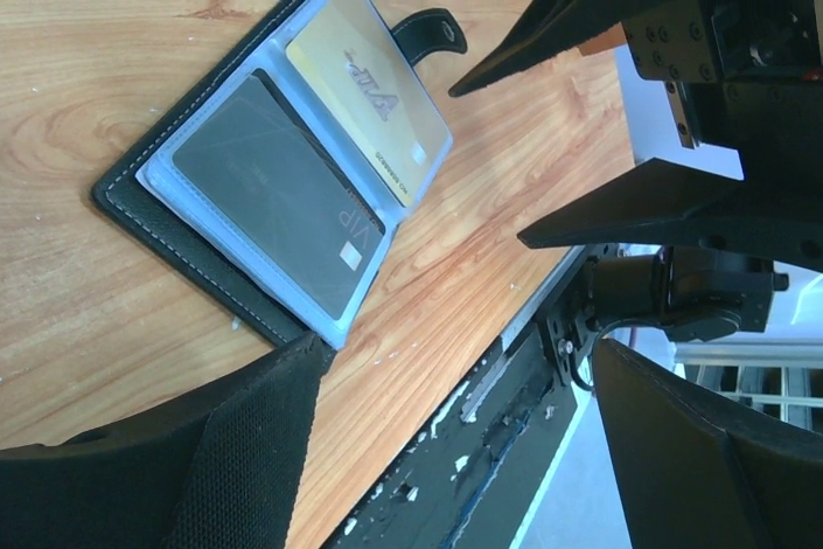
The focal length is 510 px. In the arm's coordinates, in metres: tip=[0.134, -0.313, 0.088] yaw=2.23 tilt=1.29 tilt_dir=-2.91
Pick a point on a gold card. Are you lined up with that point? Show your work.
Gold card: pixel (344, 55)
Where the gripper would land if lowered vertically: (286, 352)
Offset right in the picture ≈ 0.001 m
Offset up in the picture ≈ 0.122 m
Picture right, in the arm's axes = (cos(yaw), sin(yaw)) = (cos(2.23), sin(2.23)) = (-0.612, 0.790)
Picture up, in the arm's axes = (-sin(yaw), cos(yaw)) = (-0.790, -0.612)
Move = offset right × picture right + offset up × picture up = 0.001 × (-0.612, 0.790) + 0.122 × (-0.790, -0.612) = (-0.097, -0.074) m
Goal = tip + move = (0.134, -0.313) + (-0.097, -0.074) = (0.037, -0.387) m
Distance to move = √((-0.097)² + (-0.074)²) = 0.122 m
Lined up (within 0.02 m)? 0.122 ≥ 0.02, so no
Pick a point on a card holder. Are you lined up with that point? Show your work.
Card holder: pixel (426, 34)
Where the gripper would land if lowered vertically: (286, 352)
Offset right in the picture ≈ 0.044 m
Offset up in the picture ≈ 0.156 m
Picture right, in the arm's axes = (cos(yaw), sin(yaw)) = (cos(2.23), sin(2.23)) = (-0.612, 0.790)
Picture up, in the arm's axes = (-sin(yaw), cos(yaw)) = (-0.790, -0.612)
Move = offset right × picture right + offset up × picture up = 0.044 × (-0.612, 0.790) + 0.156 × (-0.790, -0.612) = (-0.150, -0.061) m
Goal = tip + move = (0.134, -0.313) + (-0.150, -0.061) = (-0.016, -0.374) m
Distance to move = √((-0.150)² + (-0.061)²) = 0.162 m
Lined up (within 0.02 m)? 0.162 ≥ 0.02, so no
